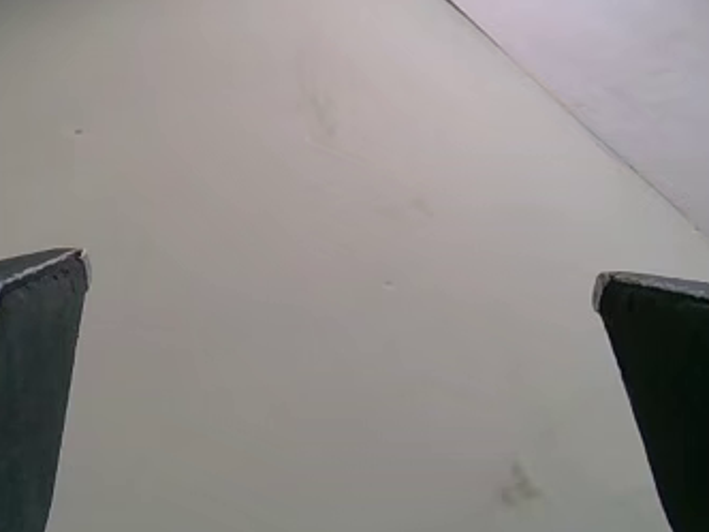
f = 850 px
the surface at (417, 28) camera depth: 33.4 centimeters.
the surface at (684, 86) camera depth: 33.0 centimeters.
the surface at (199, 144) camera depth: 27.7 centimeters.
